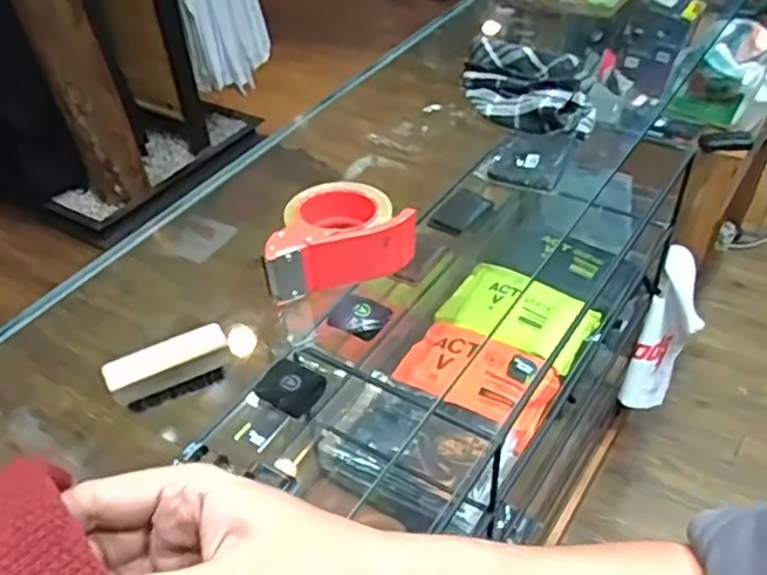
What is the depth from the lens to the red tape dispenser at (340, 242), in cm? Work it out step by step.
Edge pixels: (262, 254), (416, 214)
Physical size across the line of sight: about 15.2 cm
Apparent size = sqrt((416 - 262)^2 + (254 - 214)^2) = 159 px
Focal length: about 690 px
Distance = focal length * physical size / apparent size = 690 * 15.2 / 159 = 66.0 cm
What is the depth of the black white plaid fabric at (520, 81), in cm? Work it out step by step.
Edge pixels: (462, 81), (596, 110)
Physical size across the line of sight: about 16.8 cm
Apparent size = sqrt((596 - 462)^2 + (110 - 81)^2) = 137 px
Distance = focal length * physical size / apparent size = 690 * 16.8 / 137 = 84.6 cm
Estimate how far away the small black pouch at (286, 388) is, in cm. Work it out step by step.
Edge pixels: (265, 374), (318, 401)
Physical size across the line of sight: about 8.2 cm
Apparent size = sqrt((318 - 265)^2 + (401 - 374)^2) = 59 px
Distance = focal length * physical size / apparent size = 690 * 8.2 / 59 = 95.9 cm
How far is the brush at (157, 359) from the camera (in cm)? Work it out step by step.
Edge pixels: (107, 389), (227, 340)
Physical size across the line of sight: about 10.5 cm
Apparent size = sqrt((227 - 107)^2 + (389 - 340)^2) = 130 px
Distance = focal length * physical size / apparent size = 690 * 10.5 / 130 = 55.7 cm
